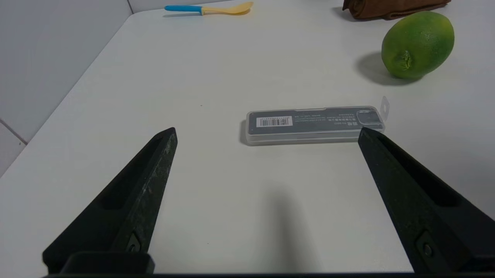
The longest measurement of the plastic case is around one hundred twenty-three millimetres.
In camera coordinates, the lime has a depth of two hundred forty-five millimetres.
In camera coordinates, the plastic case has a depth of two hundred twenty-nine millimetres.
